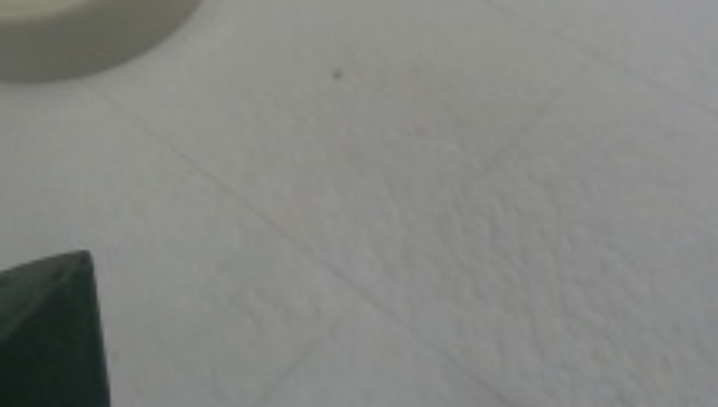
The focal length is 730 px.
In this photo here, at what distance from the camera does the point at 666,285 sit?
156 mm

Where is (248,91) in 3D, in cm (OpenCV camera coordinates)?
(-3.0, -3.0, 20.0)

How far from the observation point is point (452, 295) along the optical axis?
160mm

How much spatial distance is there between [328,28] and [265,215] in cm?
6.4

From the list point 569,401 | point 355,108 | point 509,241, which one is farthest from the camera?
point 355,108

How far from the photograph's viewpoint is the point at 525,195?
0.172m

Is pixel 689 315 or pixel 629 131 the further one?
pixel 629 131

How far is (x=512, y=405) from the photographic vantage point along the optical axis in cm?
14.5

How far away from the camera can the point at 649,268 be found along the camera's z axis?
0.158 metres

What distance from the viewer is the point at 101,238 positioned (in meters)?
0.178

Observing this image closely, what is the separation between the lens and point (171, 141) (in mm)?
193

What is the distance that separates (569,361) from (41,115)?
0.501 ft

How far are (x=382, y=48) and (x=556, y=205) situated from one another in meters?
0.068

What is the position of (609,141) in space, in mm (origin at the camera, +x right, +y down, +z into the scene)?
(62, -15, 178)

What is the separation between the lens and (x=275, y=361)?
6.15 inches

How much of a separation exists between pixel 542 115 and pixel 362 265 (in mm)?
62

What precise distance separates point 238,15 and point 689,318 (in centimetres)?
14.8

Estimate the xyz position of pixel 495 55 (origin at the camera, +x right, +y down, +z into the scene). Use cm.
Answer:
(3.8, -4.0, 19.8)

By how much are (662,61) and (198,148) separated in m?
0.125

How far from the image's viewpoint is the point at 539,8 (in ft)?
0.678

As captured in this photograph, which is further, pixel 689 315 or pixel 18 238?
pixel 18 238

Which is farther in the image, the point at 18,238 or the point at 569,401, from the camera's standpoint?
the point at 18,238

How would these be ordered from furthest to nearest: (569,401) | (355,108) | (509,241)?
1. (355,108)
2. (509,241)
3. (569,401)
